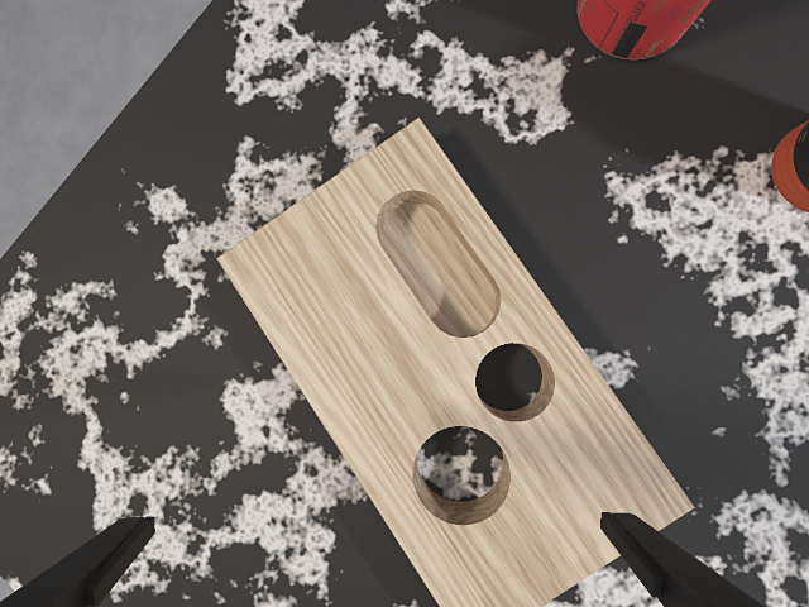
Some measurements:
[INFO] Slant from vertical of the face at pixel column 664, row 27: 0 degrees
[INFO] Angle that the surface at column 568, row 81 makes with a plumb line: 90 degrees
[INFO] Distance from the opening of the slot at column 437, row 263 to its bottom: 0.02 m
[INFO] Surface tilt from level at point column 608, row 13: 90 degrees
